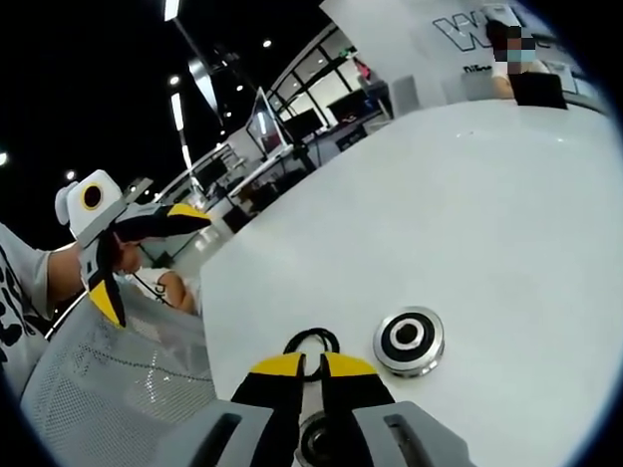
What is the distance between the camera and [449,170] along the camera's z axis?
25.2cm

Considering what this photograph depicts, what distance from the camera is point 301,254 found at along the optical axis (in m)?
0.281

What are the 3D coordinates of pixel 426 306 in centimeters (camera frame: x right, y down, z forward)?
(8.0, 5.0, 12.6)

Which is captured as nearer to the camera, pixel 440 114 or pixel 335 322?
pixel 335 322

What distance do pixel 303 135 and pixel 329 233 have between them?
2.489 metres

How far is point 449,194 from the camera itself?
210 mm

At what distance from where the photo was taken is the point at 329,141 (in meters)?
1.981

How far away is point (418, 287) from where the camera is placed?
142 millimetres

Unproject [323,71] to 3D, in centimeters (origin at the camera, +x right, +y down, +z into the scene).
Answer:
(19.9, -285.7, 288.5)

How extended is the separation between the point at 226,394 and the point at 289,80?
461.1 centimetres

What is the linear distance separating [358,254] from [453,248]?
9.8 centimetres

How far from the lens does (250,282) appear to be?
29.3 centimetres

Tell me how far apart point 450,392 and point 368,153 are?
573 mm

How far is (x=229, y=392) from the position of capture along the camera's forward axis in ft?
0.460

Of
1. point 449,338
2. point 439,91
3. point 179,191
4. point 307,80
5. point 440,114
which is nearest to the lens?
point 449,338

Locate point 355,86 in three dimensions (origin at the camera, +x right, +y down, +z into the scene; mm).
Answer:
(698, -2418, 2772)

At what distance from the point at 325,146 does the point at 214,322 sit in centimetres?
202.4

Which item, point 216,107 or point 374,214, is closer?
point 374,214

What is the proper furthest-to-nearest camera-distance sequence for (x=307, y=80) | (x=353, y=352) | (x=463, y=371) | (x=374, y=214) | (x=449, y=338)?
(x=307, y=80)
(x=374, y=214)
(x=353, y=352)
(x=449, y=338)
(x=463, y=371)

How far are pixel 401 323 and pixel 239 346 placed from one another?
0.166 m

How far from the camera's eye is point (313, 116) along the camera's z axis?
8.153ft

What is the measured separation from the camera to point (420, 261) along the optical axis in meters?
0.162

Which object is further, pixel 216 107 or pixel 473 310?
pixel 216 107
